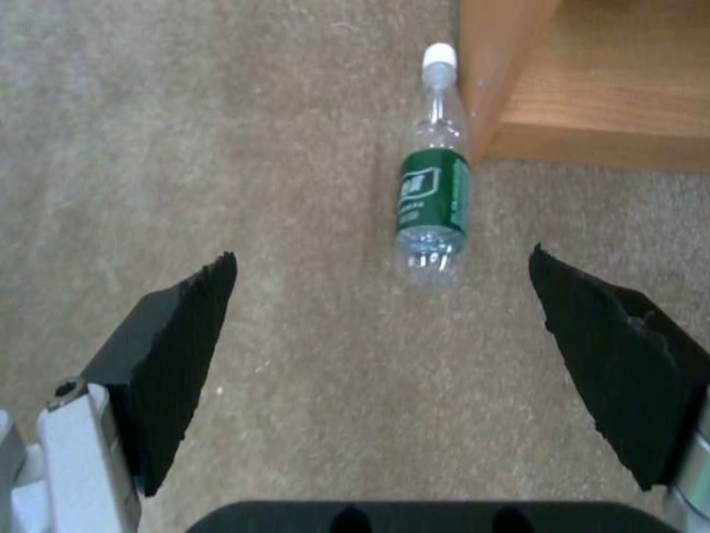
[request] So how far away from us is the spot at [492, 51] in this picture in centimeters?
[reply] 29.3 cm
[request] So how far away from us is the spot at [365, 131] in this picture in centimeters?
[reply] 38.6 cm
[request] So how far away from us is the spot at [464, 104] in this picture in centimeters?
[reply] 35.3 cm
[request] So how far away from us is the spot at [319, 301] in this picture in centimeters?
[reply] 35.5 cm
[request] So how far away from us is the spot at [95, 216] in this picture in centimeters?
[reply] 37.0 cm
